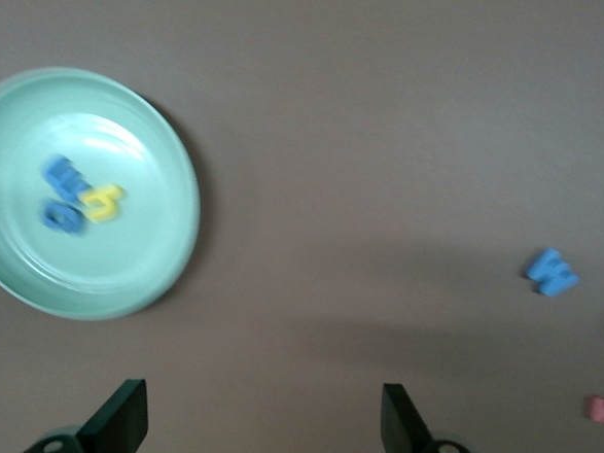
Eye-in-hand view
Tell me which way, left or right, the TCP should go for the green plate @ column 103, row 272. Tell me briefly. Going by the photo, left.
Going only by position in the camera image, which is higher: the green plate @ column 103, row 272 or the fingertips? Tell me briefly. The green plate @ column 103, row 272 is higher in the camera image.
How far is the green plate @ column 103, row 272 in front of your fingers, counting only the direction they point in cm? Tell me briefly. 18.8 cm forward.
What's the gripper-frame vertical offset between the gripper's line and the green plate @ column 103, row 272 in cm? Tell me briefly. Roughly 2.8 cm up.
